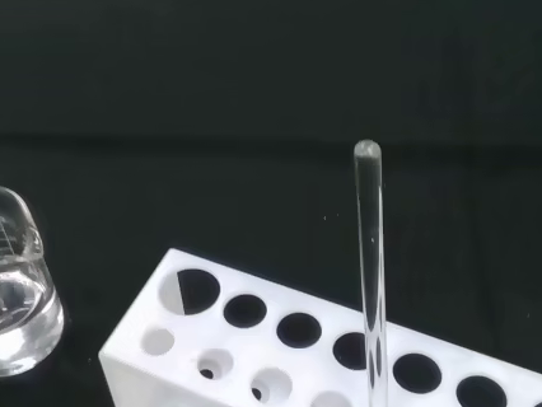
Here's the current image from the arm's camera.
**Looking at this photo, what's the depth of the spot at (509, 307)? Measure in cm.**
48.7

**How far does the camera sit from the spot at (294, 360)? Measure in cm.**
36.3

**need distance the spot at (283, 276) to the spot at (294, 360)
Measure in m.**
0.145

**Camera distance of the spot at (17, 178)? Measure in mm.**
572

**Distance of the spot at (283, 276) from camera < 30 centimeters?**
No.

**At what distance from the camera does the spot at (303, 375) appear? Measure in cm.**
35.7

